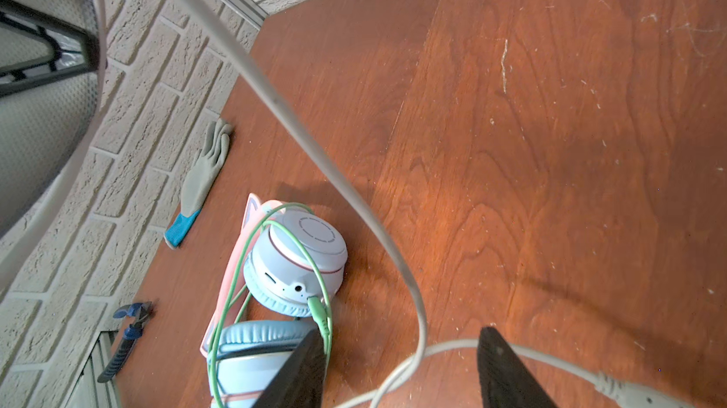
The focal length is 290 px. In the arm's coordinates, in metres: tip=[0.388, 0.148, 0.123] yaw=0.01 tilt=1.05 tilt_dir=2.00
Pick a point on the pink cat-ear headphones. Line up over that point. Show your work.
Pink cat-ear headphones: pixel (300, 257)
Where the gripper would land: (506, 335)
Error right in the picture ≈ -0.125 m
Error up in the picture ≈ 0.049 m
Picture right, in the arm's axes = (cos(yaw), sin(yaw)) = (cos(0.01), sin(0.01)) = (1.000, 0.010)
Picture up, in the arm's axes = (-sin(yaw), cos(yaw)) = (-0.010, 1.000)
Move = error right × picture right + error up × picture up = -0.125 × (1.000, 0.010) + 0.049 × (-0.010, 1.000) = (-0.125, 0.048) m
New position = tip + move = (0.388, 0.148) + (-0.125, 0.048) = (0.263, 0.196) m
Distance to move = √((-0.125)² + 0.048²) = 0.134 m
Already lined up (within 0.02 m)? 0.134 ≥ 0.02, so no
